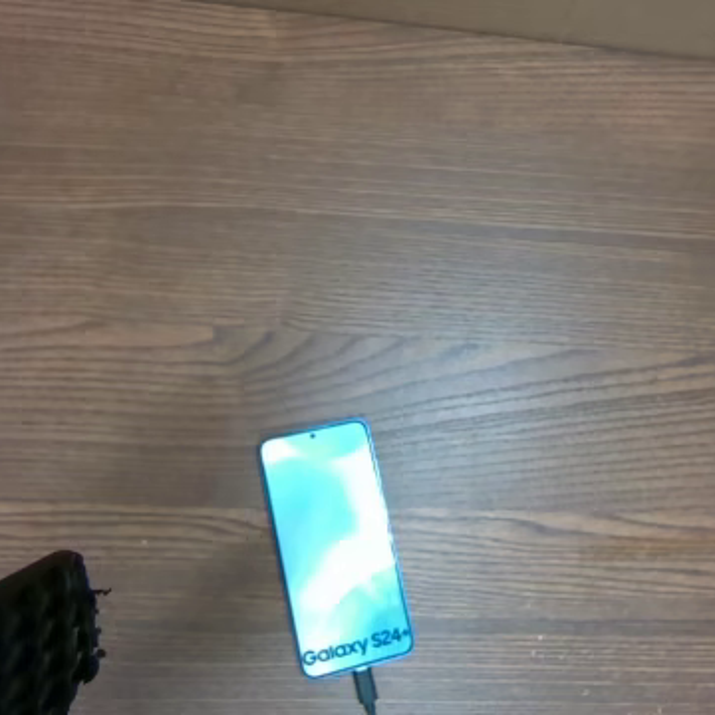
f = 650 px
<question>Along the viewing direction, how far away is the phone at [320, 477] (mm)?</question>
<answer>About 433 millimeters.</answer>
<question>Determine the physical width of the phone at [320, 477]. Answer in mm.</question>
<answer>74 millimeters, roughly.</answer>
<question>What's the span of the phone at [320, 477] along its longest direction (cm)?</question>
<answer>Estimated 15.6 centimeters.</answer>
